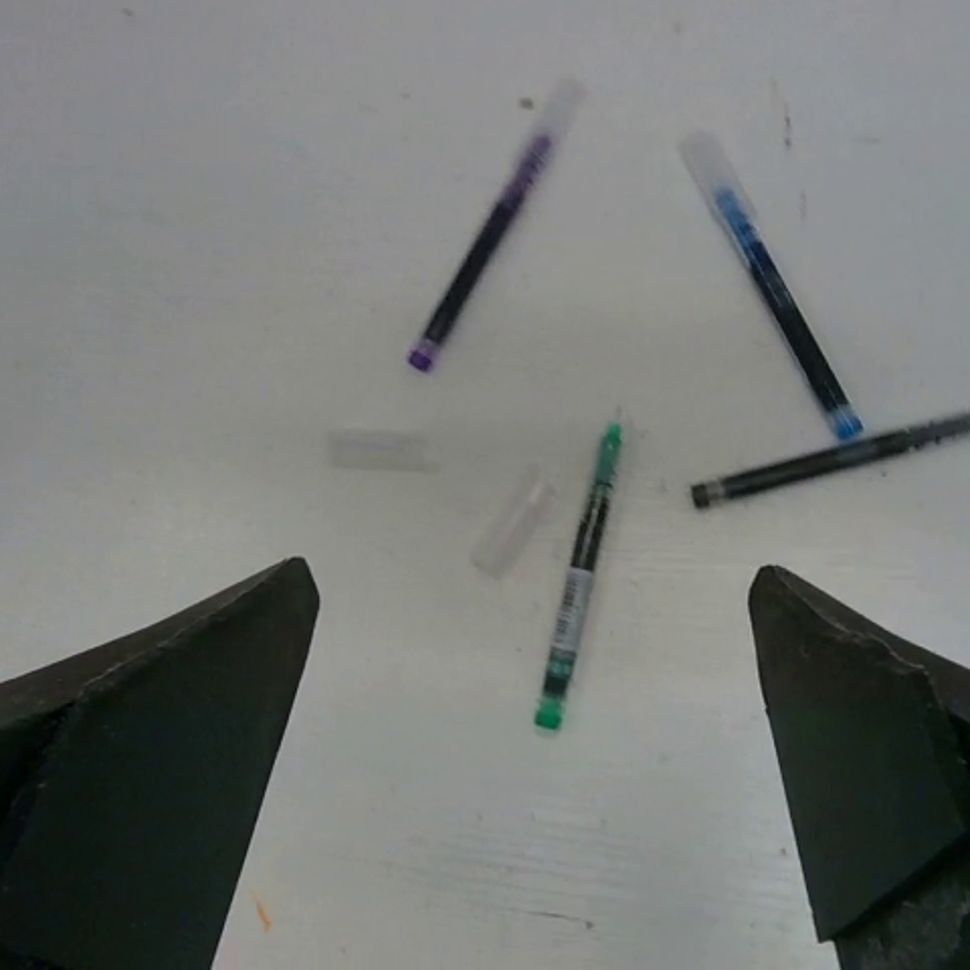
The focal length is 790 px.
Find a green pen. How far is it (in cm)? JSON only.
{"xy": [570, 617], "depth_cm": 29.5}
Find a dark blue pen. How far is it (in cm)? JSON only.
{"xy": [700, 150], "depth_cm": 32.9}
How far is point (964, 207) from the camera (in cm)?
31.1
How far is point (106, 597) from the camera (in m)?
0.32
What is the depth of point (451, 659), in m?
0.30
